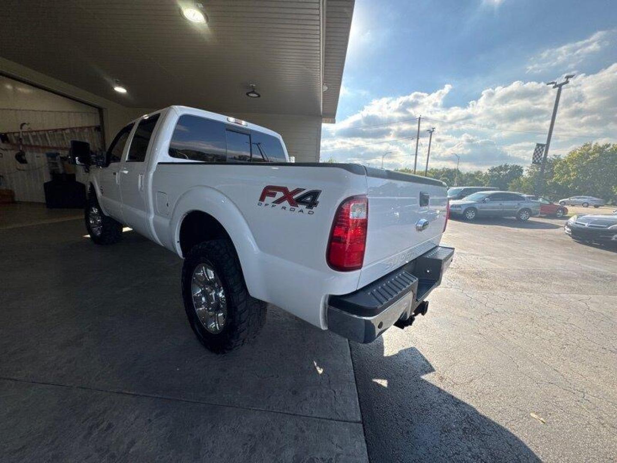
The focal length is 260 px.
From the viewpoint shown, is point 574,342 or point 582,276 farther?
point 582,276

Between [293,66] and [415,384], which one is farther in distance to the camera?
[293,66]

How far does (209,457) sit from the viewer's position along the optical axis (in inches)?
54.9

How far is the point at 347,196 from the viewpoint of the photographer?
1.33 m

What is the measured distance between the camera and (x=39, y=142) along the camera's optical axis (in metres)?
10.7

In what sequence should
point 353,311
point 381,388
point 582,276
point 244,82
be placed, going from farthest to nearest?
1. point 244,82
2. point 582,276
3. point 381,388
4. point 353,311

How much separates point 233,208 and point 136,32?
6028mm

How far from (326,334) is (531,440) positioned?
62.7 inches

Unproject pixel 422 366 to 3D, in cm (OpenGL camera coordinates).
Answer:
(98, -117, -221)

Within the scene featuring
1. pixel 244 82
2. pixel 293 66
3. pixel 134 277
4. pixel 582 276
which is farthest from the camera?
pixel 244 82

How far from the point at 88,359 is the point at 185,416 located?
1.06m

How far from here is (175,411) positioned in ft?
5.41

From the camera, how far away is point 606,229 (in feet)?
25.6

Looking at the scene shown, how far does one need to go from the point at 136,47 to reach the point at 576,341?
9305 mm

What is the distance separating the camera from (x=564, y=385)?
2.10 metres

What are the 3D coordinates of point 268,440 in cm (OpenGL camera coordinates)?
(-24, -123, -151)

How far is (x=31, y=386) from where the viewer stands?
1.76 metres

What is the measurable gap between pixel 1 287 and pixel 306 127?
10.5 m

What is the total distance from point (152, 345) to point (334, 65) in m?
7.74

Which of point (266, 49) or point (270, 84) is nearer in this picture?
point (266, 49)

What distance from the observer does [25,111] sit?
1033cm

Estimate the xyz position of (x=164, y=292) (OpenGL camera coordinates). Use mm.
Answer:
(-1823, -772, -3242)

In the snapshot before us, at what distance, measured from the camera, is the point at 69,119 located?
10.8m
